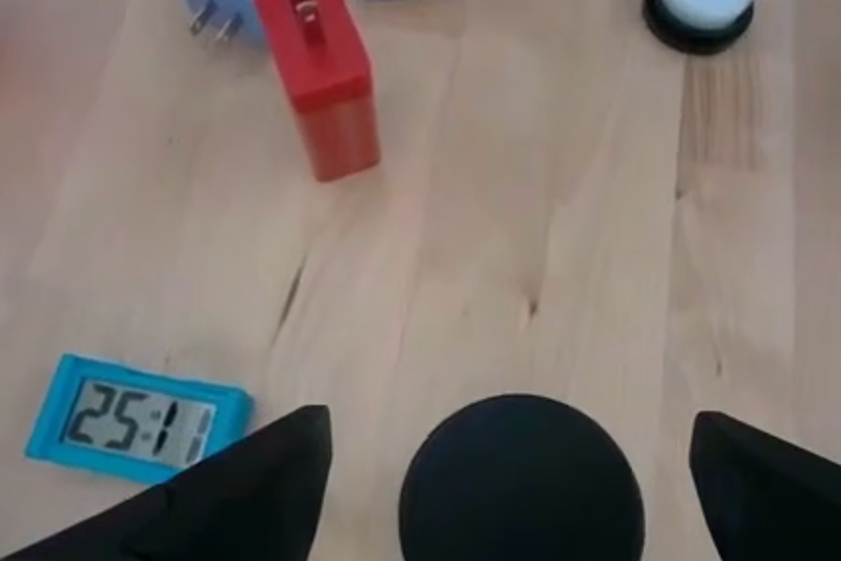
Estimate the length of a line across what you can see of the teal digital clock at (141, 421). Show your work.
Real size ≈ 3.4 cm
Opposite edges: (130, 479), (151, 374)
Size in the image = √((151 − 130)² + (479 − 374)²) = 107 px
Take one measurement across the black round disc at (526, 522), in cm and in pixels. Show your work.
Real size ≈ 4.4 cm
Opposite edges: (399, 522), (642, 522)
Size in the image = 642 − 399 = 243 px
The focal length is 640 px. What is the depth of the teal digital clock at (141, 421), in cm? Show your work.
Distance from the camera = focal length × real size / size in the image = 640 × 3.4 / 107 = 20.3 cm
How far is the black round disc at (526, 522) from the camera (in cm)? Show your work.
Distance from the camera = focal length × real size / size in the image = 640 × 4.4 / 243 = 11.6 cm
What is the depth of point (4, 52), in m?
0.261
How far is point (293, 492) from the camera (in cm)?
9.0
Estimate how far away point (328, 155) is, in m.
0.232
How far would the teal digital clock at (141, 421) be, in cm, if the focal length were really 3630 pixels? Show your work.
Distance from the camera = focal length × real size / size in the image = 3630 × 3.4 / 107 = 115.3 cm
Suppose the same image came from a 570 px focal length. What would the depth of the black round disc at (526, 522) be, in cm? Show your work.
Distance from the camera = focal length × real size / size in the image = 570 × 4.4 / 243 = 10.3 cm
